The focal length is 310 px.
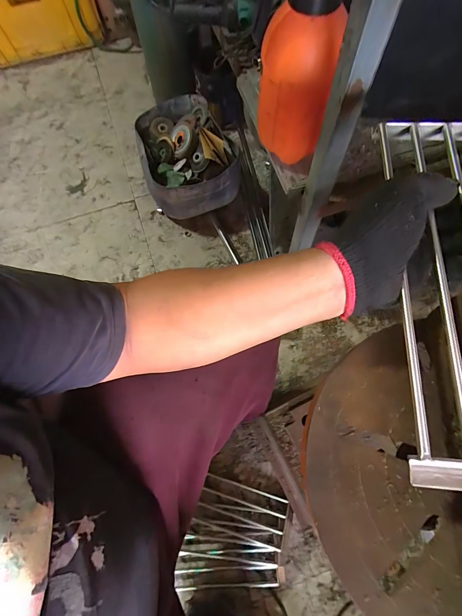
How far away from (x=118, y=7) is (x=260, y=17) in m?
1.040

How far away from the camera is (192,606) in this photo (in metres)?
0.693

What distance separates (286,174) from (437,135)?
336mm

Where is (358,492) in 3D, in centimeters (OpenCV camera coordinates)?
(12.0, 17.3, 29.3)

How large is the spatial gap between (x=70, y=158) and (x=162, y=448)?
3.942ft

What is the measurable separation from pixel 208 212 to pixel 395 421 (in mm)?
862

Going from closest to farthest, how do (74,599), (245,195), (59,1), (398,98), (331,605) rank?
(74,599)
(398,98)
(331,605)
(245,195)
(59,1)

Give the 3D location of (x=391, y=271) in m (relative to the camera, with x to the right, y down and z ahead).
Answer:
(0.130, -0.030, 0.253)

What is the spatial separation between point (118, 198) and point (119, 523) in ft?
3.376

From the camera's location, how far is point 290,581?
27.84 inches

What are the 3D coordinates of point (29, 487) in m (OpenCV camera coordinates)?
(-0.150, 0.133, 0.232)

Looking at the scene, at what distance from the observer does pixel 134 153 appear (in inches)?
46.70

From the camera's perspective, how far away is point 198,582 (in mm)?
706

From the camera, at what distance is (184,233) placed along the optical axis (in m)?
1.039

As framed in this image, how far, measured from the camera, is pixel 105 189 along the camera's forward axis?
1.105 m

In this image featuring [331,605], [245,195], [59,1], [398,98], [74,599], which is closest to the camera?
[74,599]

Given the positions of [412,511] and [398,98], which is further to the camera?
[398,98]

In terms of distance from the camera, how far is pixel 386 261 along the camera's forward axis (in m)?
0.251

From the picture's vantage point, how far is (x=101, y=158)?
1178 millimetres

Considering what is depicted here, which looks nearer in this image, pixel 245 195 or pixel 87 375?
pixel 87 375

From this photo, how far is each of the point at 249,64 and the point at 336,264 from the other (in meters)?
0.708

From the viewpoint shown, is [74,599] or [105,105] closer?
[74,599]

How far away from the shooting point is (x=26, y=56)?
1413 millimetres
